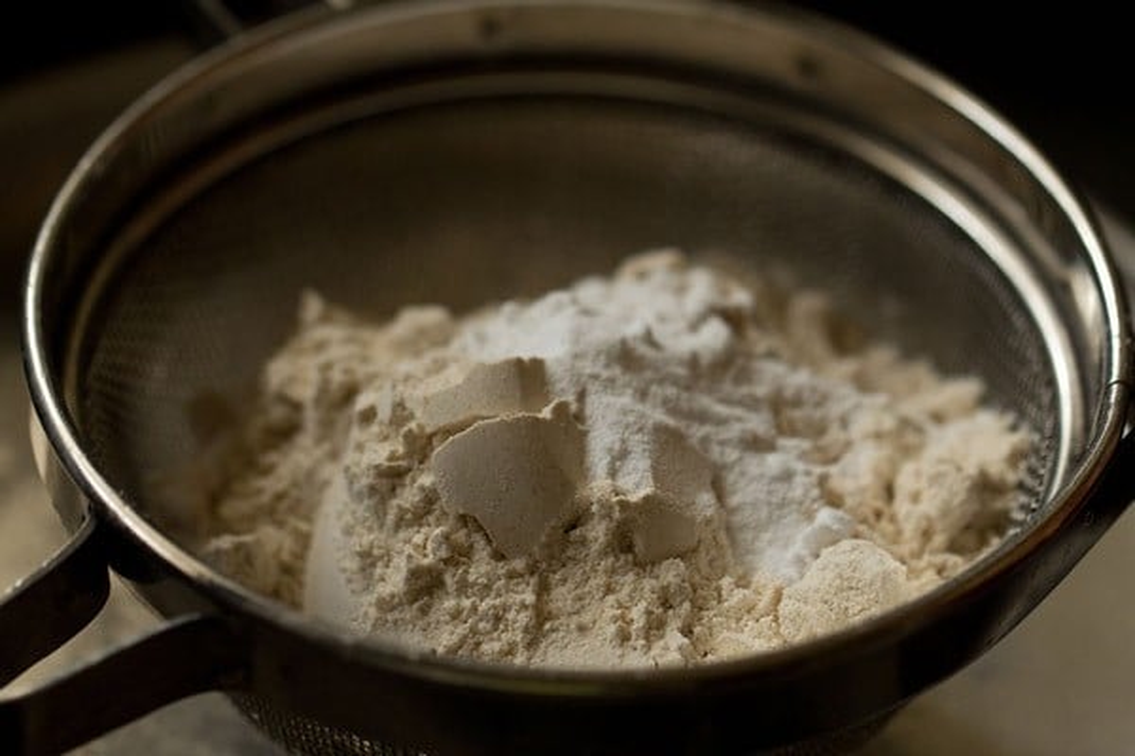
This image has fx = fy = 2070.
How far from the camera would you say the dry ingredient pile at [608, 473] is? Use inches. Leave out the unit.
12.9
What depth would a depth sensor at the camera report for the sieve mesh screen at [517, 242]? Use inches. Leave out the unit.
17.3
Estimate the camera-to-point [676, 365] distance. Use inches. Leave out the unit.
14.0
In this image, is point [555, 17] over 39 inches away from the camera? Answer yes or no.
No
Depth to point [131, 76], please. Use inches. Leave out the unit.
18.4
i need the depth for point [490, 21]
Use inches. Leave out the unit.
16.2
